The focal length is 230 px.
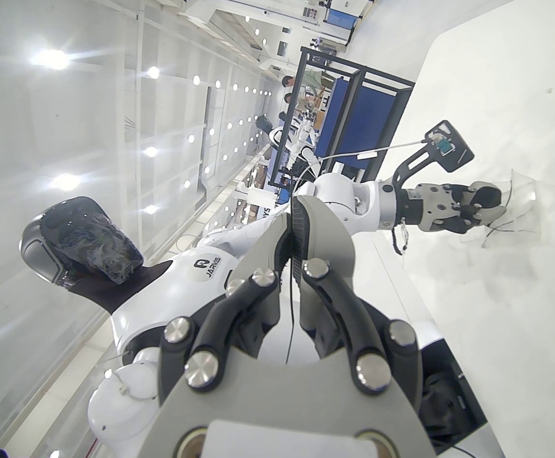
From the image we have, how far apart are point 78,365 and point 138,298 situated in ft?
14.288

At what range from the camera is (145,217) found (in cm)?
436.0

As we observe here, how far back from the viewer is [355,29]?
16.349ft

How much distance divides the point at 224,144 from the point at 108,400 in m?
6.355

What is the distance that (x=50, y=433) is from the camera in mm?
2737

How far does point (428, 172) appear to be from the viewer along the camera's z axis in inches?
21.63

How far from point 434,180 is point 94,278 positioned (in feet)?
2.613

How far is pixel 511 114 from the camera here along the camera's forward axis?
0.346 m

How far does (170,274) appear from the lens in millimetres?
520

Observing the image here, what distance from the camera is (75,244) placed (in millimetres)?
466

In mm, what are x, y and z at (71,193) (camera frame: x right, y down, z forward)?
(-2713, -464, 2905)

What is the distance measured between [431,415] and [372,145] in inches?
64.16

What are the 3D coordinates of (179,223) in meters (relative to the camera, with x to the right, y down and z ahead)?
(-2.299, -0.143, 5.487)

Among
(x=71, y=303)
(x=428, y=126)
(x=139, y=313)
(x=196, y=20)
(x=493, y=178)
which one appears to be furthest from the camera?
(x=196, y=20)

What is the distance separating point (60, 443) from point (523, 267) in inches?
198.72

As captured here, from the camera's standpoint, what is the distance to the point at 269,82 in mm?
6148

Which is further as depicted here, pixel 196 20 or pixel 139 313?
pixel 196 20

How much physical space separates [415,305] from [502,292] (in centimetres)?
130.4

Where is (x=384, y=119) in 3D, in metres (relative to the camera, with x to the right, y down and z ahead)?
(0.804, -0.819, 1.649)

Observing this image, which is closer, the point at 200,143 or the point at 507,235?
the point at 507,235

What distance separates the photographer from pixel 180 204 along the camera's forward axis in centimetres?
532.6

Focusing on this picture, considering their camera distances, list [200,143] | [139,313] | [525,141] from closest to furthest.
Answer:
[525,141]
[139,313]
[200,143]

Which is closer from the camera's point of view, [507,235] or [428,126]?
[507,235]
